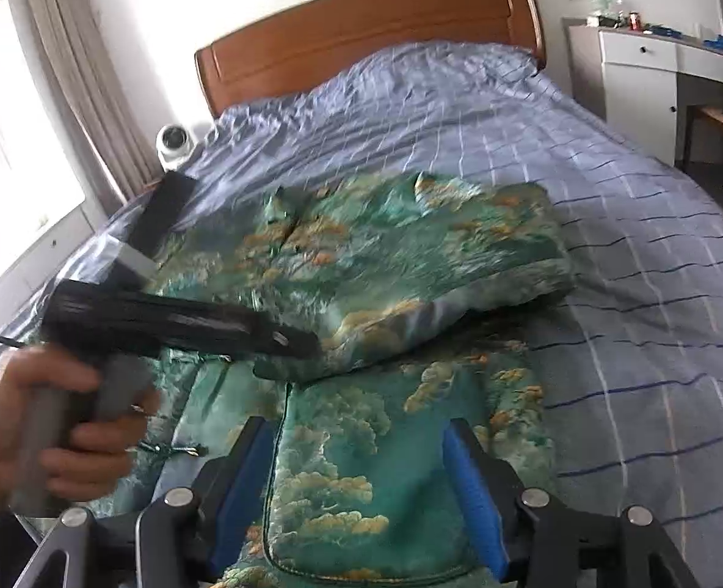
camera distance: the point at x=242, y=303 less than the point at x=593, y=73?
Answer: Yes.
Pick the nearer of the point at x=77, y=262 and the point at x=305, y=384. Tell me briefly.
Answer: The point at x=305, y=384 is nearer the lens.
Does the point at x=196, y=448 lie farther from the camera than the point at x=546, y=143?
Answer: No.
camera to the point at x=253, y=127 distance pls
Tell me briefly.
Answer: Maybe 1.600 m.
